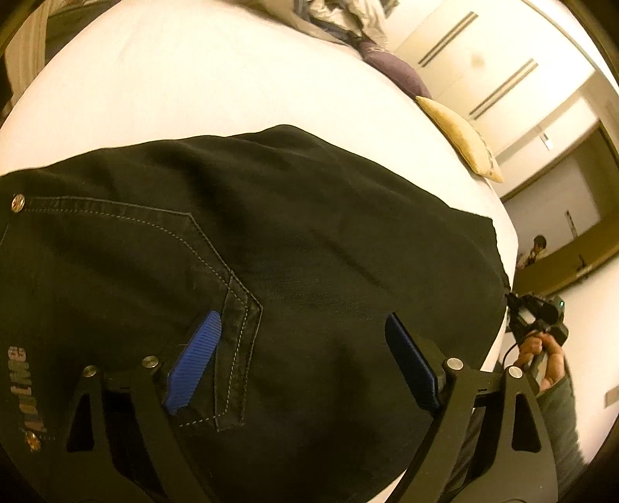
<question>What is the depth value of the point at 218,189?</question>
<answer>Roughly 14.7 cm.</answer>
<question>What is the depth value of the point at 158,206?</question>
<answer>Roughly 12.7 cm.</answer>
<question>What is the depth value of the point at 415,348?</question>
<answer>Roughly 8.0 cm.</answer>
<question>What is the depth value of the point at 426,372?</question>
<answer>Roughly 6.7 cm.</answer>
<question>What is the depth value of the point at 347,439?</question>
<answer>Roughly 10.9 cm.</answer>
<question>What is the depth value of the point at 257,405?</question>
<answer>Roughly 10.6 cm.</answer>
